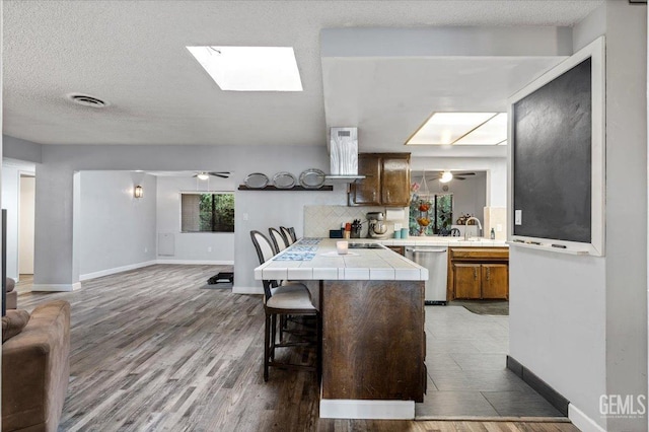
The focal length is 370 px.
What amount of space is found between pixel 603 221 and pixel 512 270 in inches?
41.1

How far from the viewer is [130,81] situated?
3018 millimetres

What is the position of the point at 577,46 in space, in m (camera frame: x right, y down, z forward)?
(1.44, -0.96, 2.08)

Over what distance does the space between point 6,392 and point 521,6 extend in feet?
10.2

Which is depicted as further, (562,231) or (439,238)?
(439,238)

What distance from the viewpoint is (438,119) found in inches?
140

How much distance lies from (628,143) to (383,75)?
1.38 m

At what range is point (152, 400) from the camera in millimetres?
2338

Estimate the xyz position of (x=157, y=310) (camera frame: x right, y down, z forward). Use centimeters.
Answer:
(-205, 116, 451)

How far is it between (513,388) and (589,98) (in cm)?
189

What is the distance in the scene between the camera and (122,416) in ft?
7.07

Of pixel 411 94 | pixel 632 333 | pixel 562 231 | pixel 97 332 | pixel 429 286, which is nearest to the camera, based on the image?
pixel 632 333

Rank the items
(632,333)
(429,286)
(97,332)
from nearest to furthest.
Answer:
(632,333), (97,332), (429,286)

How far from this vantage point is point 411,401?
2.15m

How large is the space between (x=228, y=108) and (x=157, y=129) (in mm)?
1410

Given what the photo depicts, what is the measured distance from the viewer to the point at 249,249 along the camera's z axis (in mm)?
5496

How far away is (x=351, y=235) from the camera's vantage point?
17.8 feet

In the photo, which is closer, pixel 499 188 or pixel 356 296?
pixel 356 296

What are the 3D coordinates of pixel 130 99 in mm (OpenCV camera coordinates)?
(-1841, -1101, 3482)

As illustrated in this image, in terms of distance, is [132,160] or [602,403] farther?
[132,160]

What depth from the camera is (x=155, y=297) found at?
5238 mm

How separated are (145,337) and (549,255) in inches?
137

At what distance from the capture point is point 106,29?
2.22m
